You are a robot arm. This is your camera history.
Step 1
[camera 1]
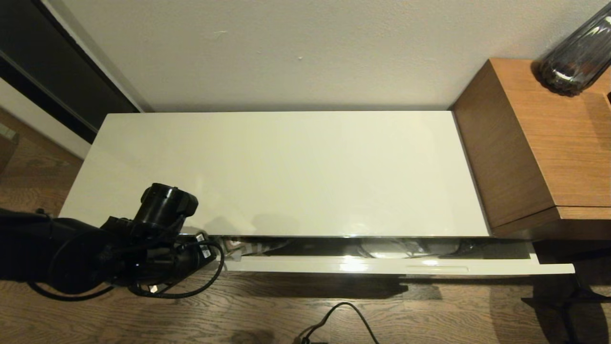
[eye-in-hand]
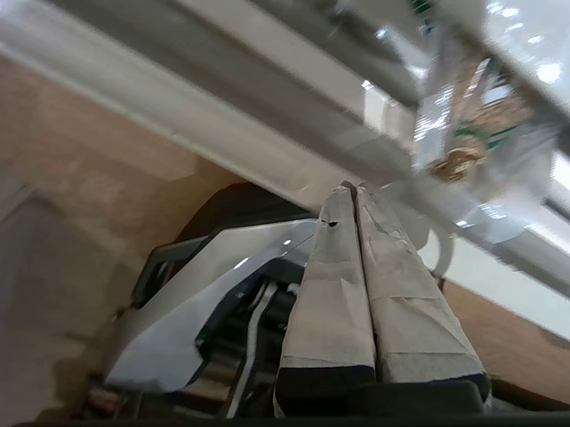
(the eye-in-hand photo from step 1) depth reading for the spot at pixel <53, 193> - 85.7 centimetres
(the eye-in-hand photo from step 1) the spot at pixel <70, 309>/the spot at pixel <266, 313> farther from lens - The spot at pixel <70, 309>
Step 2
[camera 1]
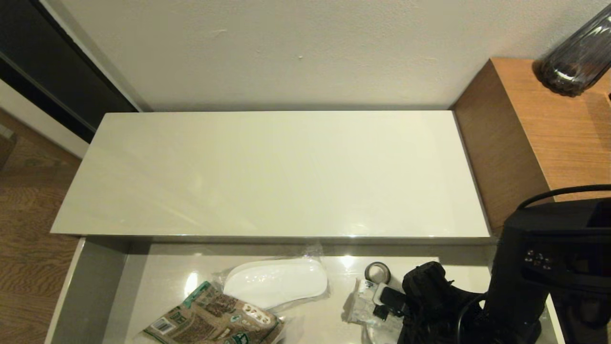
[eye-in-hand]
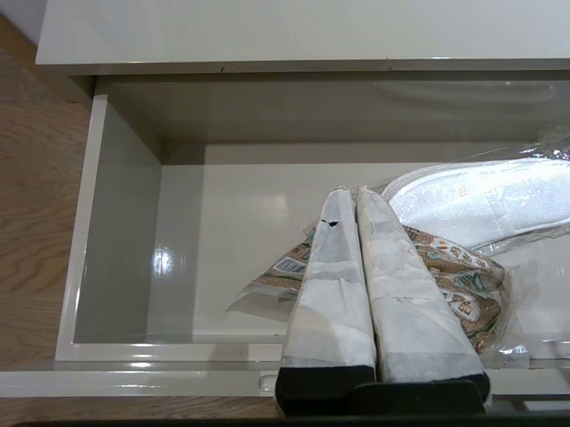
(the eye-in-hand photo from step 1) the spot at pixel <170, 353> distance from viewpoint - 72.8 centimetres
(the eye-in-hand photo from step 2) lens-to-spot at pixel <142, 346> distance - 36.3 centimetres
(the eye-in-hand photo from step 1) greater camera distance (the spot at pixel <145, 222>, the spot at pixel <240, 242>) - The spot at pixel <145, 222>
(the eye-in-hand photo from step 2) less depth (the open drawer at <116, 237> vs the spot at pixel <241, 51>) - The spot at pixel <241, 51>
